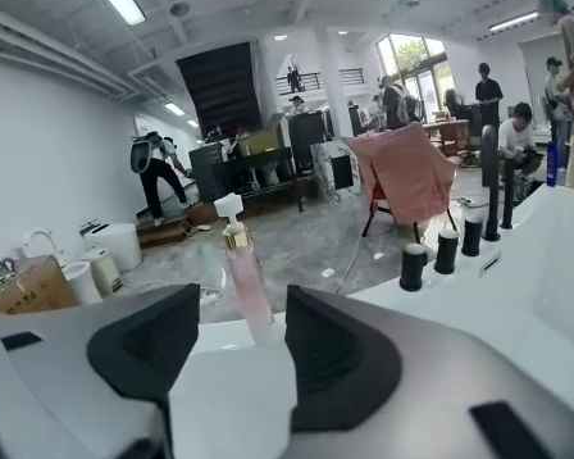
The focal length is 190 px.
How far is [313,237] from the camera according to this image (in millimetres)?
1909

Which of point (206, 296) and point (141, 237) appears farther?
point (141, 237)

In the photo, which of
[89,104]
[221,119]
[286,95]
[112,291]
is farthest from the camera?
[286,95]

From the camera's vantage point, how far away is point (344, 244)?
1.71 meters

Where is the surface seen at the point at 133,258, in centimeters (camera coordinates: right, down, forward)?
(-167.2, 39.3, 176.5)

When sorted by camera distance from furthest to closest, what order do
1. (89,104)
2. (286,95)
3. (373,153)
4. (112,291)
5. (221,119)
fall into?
(286,95), (221,119), (89,104), (112,291), (373,153)

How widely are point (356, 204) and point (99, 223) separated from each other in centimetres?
345.0

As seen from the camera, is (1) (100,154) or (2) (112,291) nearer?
(2) (112,291)

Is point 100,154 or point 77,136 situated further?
point 100,154

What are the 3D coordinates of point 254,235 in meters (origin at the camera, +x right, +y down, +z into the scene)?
(-0.363, 0.070, 2.174)

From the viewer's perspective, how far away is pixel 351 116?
9.692 ft

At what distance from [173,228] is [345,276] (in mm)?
2280

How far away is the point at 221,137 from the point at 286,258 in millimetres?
2951

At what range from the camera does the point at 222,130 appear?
12.151 ft

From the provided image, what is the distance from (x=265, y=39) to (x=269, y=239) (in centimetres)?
310.3

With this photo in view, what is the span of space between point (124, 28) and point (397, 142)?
10.250ft

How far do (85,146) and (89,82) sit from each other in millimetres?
1036

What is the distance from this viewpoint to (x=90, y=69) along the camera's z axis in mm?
1185

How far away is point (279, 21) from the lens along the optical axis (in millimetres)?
1931

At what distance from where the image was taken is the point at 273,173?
303.1 centimetres

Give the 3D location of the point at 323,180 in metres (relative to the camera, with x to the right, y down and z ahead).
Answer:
(0.526, -0.679, 2.686)

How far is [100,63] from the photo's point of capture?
1325 millimetres

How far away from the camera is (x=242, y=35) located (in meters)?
1.93
